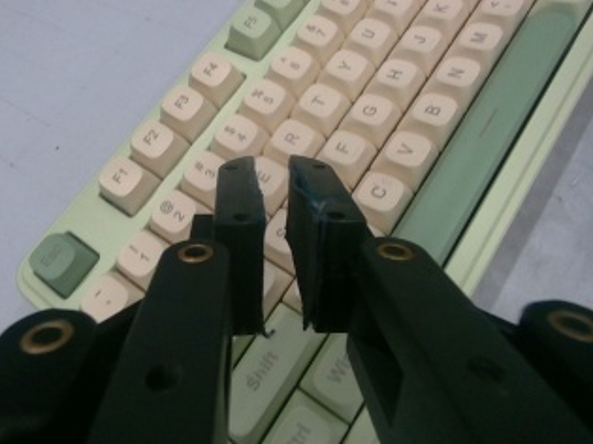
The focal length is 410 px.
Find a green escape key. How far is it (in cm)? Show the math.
Pixel: (63, 264)
Edge pixels: (43, 283), (78, 239)
Size in pixels = √((78 − 43)² + (283 − 239)²) = 56 px
Physical size ≈ 1.9 cm
Depth = focal length × physical size ÷ size in pixels = 410 × 1.9 ÷ 56 = 13.9 cm
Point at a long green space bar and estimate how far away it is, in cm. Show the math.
Pixel: (501, 113)
Edge pixels: (473, 101), (518, 128)
Size in pixels = √((518 − 473)² + (128 − 101)²) = 52 px
Physical size ≈ 1.7 cm
Depth = focal length × physical size ÷ size in pixels = 410 × 1.7 ÷ 52 = 13.4 cm
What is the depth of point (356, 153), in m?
0.14
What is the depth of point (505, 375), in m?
0.05
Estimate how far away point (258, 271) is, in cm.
8.4
